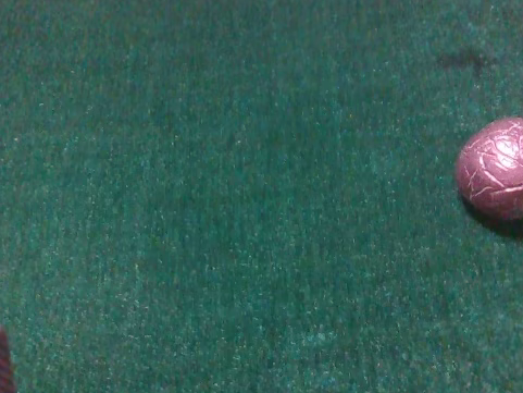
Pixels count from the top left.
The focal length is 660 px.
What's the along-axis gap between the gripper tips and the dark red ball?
The dark red ball is 254 mm ahead.
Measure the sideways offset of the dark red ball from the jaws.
My estimate is 142 mm to the right.
